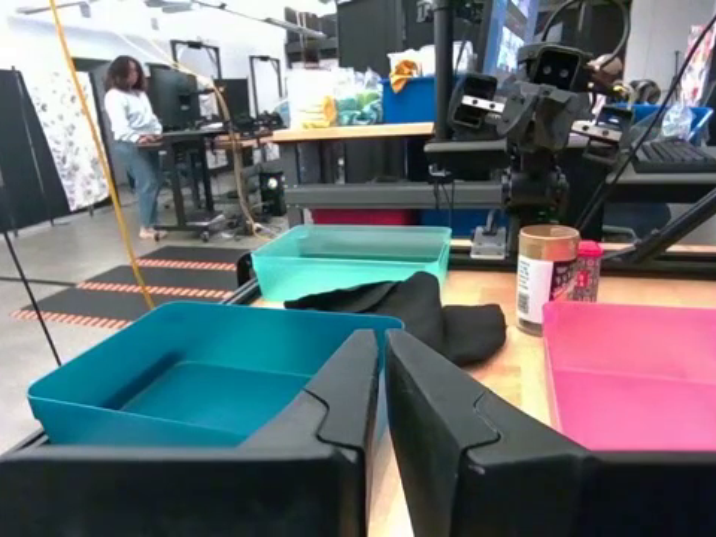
Say whether the surface at (588, 488) is located less than 2 centimetres from the camera that shot this. (Y/N) N
Is it more than 300 centimetres from the camera to the surface at (164, 111)? (Y/N) Y
Depth reading at the surface at (11, 381)? ~224 centimetres
Depth of the surface at (427, 233) from the viewer? ~77 centimetres
Which is at a greater distance from the camera, the surface at (364, 55) or the surface at (30, 81)? the surface at (30, 81)
